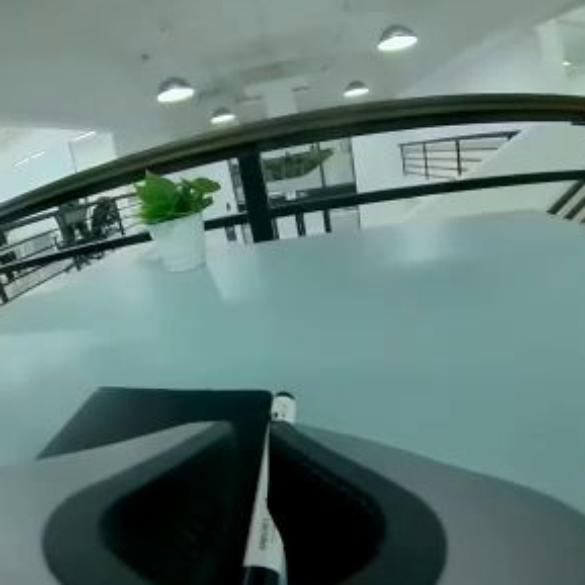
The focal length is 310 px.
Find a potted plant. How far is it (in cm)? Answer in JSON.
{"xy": [171, 207], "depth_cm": 52.2}
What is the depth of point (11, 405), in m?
0.243
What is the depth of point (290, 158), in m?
7.259
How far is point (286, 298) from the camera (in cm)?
37.1
